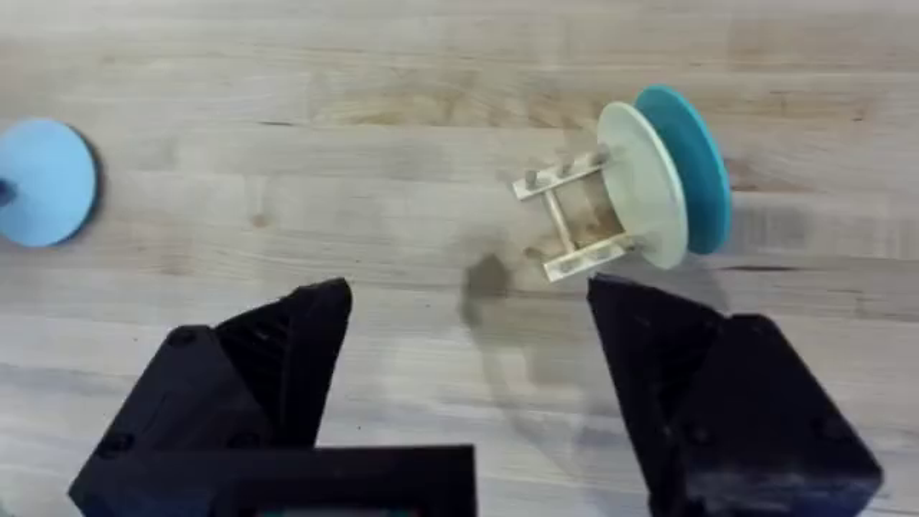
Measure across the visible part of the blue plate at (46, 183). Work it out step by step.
Real span ≈ 11.4 cm
Edges: (50, 119), (50, 244)
Span in pixels = 244 − 119 = 125 px
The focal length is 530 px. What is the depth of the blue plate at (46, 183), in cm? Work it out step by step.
Depth = focal length × real span ÷ span in pixels = 530 × 11.4 ÷ 125 = 48.3 cm
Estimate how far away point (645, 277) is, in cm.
40.7
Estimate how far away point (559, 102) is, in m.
0.418
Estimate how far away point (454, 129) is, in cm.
43.0
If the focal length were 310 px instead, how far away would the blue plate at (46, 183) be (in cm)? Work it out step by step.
Depth = focal length × real span ÷ span in pixels = 310 × 11.4 ÷ 125 = 28.3 cm
